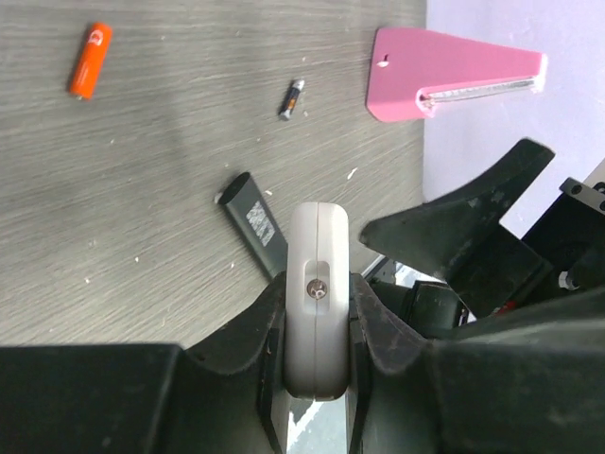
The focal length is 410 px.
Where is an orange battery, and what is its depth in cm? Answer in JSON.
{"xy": [90, 65], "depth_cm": 22.1}
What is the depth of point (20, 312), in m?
0.217
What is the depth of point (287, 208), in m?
0.414
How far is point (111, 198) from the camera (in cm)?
25.2
